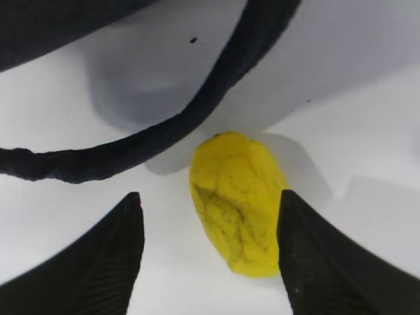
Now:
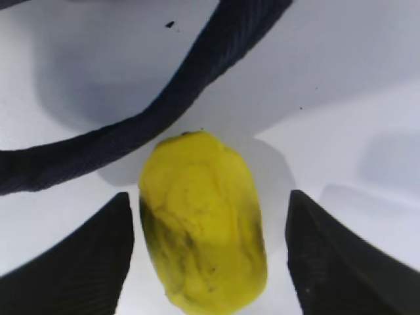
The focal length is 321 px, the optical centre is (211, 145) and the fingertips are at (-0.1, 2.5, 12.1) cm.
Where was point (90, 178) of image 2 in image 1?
[139, 170]
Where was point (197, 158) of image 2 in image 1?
[233, 152]
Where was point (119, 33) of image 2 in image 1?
[153, 51]
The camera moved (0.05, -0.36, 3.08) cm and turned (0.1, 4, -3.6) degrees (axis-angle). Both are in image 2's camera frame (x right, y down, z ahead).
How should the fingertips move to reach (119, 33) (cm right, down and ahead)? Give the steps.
Same point in image 1: (153, 51)
Lens distortion: small, but the point shifts too little to triangulate reliably
Estimated depth ~ 15.2 cm
Right of the camera = (x - centre x) * depth / focal length = (119 - 211) * 15.2 / 321 = -4.4 cm
Down from the camera = (y - centre y) * depth / focal length = (33 - 145) * 15.2 / 321 = -5.3 cm
From the fingertips = (right, down, depth) - fingertips = (-4.4, -5.3, 15.2) - (-0.1, 2.5, 12.1) = (-4.3, -7.8, 3.1) cm
Would the fingertips close on that exact spot? no
